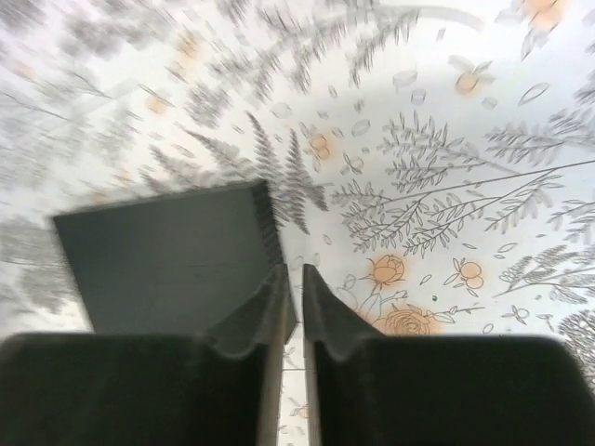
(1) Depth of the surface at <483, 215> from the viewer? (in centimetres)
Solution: Approximately 18.8 centimetres.
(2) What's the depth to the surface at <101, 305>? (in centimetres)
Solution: Approximately 26.1 centimetres.
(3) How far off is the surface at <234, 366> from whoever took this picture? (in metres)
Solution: Approximately 0.055 metres.
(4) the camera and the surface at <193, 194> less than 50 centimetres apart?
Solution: Yes.
